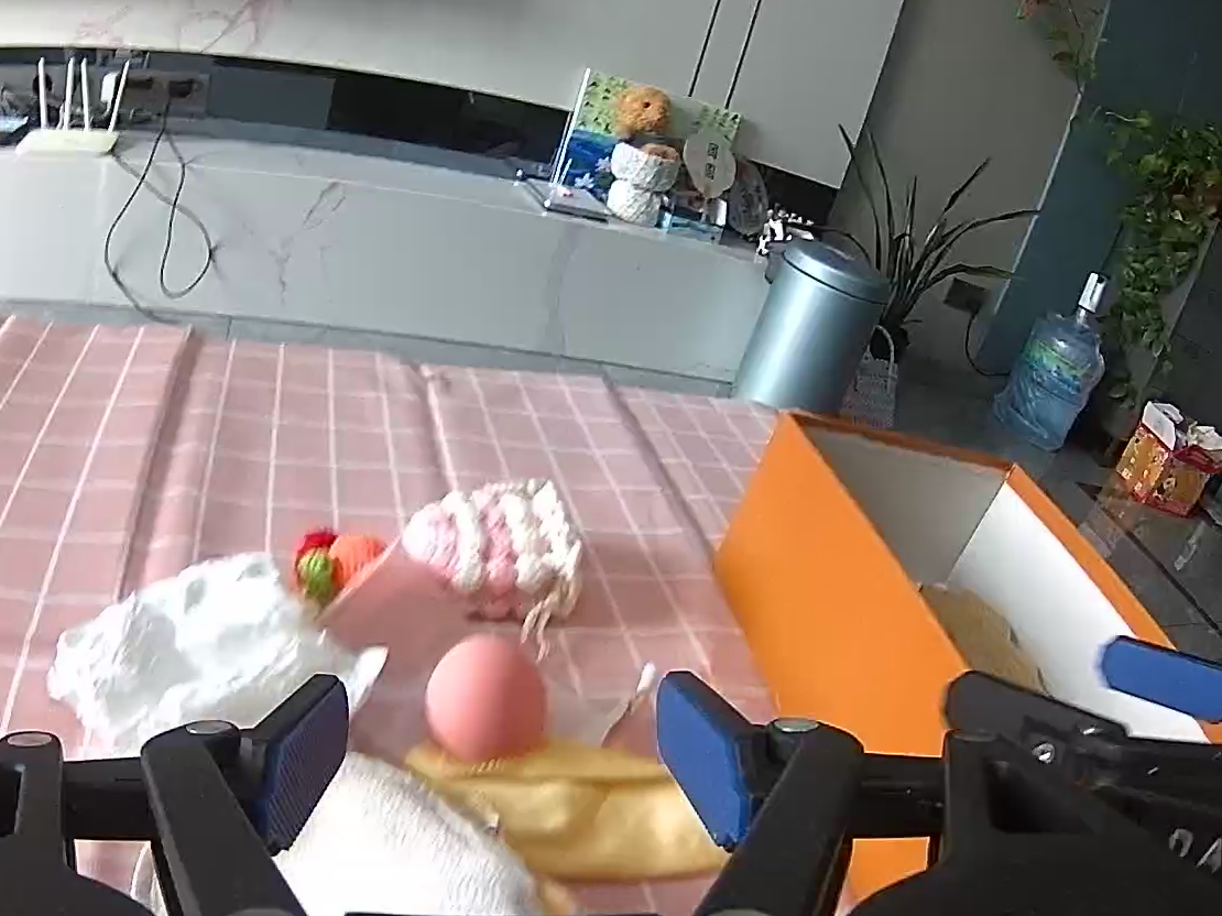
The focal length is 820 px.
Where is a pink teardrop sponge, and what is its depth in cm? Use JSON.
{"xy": [483, 691], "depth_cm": 32.5}
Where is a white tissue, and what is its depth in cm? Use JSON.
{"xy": [214, 642], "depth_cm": 32.7}
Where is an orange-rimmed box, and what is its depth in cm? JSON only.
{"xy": [850, 518], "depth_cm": 37.6}
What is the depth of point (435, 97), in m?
1.61
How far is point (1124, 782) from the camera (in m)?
0.12
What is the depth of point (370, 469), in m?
0.52
